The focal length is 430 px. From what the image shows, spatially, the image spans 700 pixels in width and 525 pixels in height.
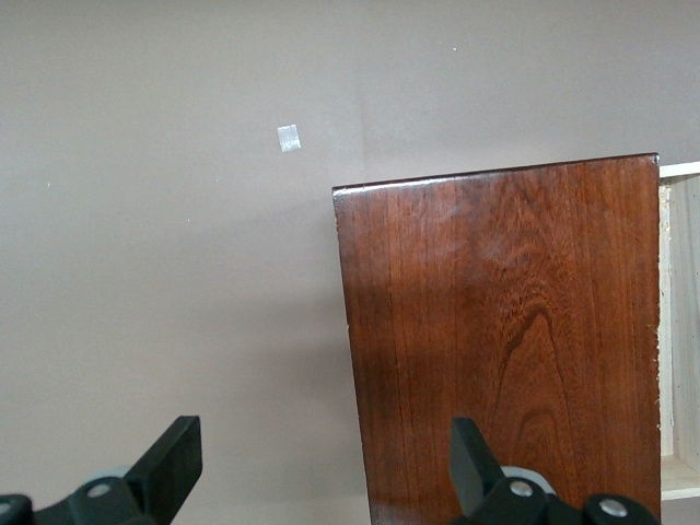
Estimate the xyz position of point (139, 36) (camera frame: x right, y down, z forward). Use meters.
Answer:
(-0.259, -0.280, 0.509)

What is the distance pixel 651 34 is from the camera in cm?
50.7

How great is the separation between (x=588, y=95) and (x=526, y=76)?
0.082 meters

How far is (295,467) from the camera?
591 millimetres

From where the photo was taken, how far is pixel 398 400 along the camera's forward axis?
35.6 cm

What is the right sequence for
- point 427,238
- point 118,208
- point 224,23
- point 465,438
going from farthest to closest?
point 118,208
point 224,23
point 427,238
point 465,438

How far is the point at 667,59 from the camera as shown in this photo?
511 mm

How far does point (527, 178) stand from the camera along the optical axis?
0.329 meters

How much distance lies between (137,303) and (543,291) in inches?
19.29

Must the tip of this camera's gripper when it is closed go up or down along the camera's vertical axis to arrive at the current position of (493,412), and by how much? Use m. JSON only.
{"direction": "down", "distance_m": 0.061}

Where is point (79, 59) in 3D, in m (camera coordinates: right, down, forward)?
(-0.335, -0.254, 0.514)

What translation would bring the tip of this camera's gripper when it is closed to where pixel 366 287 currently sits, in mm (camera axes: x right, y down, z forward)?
(21, -46, 178)

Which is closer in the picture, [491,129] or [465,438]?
[465,438]

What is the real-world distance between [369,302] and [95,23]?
0.486 meters

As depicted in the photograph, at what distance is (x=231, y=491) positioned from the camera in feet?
1.956

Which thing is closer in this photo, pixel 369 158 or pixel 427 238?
pixel 427 238

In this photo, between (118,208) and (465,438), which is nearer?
(465,438)

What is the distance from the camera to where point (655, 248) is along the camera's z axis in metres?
0.336

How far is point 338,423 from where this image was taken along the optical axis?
58.1 cm

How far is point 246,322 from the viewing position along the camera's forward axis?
560mm

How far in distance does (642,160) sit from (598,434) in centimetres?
23.0

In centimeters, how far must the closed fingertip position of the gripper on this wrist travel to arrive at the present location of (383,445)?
22.1

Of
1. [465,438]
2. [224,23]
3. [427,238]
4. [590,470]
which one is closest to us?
[465,438]

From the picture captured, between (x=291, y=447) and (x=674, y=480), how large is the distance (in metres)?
0.441

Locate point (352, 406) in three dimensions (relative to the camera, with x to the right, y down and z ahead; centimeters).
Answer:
(-0.1, 18.9, 57.6)

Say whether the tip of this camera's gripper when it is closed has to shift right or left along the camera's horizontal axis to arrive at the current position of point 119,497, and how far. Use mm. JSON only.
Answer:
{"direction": "left", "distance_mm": 46}

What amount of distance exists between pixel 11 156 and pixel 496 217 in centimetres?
58.7
